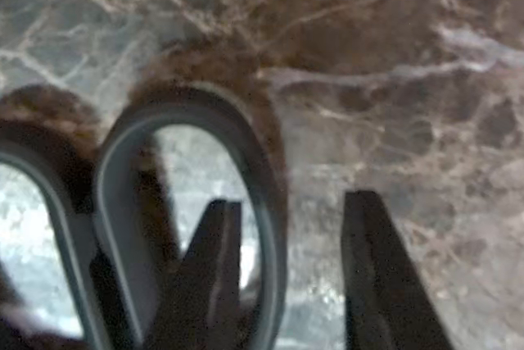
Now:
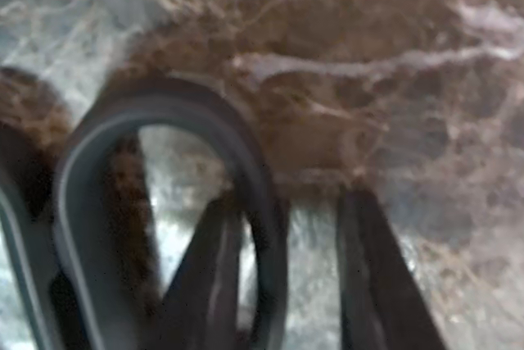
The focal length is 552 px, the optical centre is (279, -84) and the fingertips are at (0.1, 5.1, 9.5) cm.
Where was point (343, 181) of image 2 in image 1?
[346, 175]
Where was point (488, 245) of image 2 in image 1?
[467, 229]
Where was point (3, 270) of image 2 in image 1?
[53, 255]
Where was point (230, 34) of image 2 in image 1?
[254, 51]
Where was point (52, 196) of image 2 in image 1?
[93, 190]
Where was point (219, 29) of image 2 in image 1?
[245, 47]
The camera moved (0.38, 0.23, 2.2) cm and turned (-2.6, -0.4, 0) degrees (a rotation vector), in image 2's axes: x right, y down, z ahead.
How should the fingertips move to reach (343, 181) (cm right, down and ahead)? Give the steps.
Same point in image 1: (346, 175)
Lens distortion: small, but non-square pixels can throw off triangulation
Depth ≈ 9.6 cm
Right of the camera ≈ 1.1 cm
Down from the camera ≈ 4.3 cm
Offset = (right, down, depth) − fingertips = (1.1, 4.3, 9.6) − (0.1, 5.1, 9.5) = (1.0, -0.8, 0.1) cm
Would closing now pinch that exact spot? yes
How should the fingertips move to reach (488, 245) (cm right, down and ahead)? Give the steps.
Same point in image 1: (467, 229)
Lens distortion: small
With the camera's turn undone = (467, 229) rotated by (2.6, 0.4, 0) degrees = (467, 197)
Disparity in y = 197 − 245 = -48 px
Pixels from centre = 197 − (-84) = 281 px
Depth = (focal length × move down − pixels from centre × move ahead) / disparity = (552 × 0.23 − 281 × 2.2) / (-48) = (126.96 − 618.2) / (-48) = -491.24 / (-48) = 10.2 cm
Right of the camera ≈ 3.9 cm
Down from the camera ≈ 5.7 cm
Offset = (right, down, depth) − fingertips = (3.9, 5.7, 10.2) − (0.1, 5.1, 9.5) = (3.8, 0.6, 0.7) cm
Would closing now pinch that exact spot? maybe
